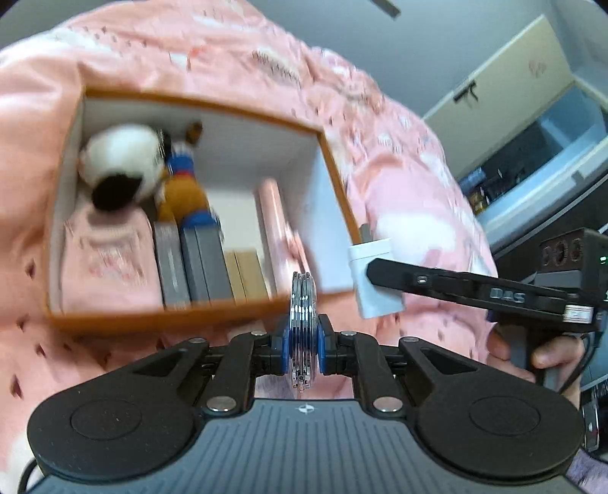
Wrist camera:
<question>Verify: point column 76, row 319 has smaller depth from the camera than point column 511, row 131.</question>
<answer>yep</answer>
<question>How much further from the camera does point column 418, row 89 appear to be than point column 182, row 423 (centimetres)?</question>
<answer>about 178.2 cm</answer>
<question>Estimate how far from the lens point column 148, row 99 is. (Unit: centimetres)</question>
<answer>about 22.1 cm</answer>
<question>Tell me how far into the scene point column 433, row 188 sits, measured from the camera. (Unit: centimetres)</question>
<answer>about 59.9 cm</answer>
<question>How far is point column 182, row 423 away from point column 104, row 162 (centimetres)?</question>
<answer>about 23.5 cm</answer>
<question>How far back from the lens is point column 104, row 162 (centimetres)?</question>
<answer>about 19.1 cm</answer>
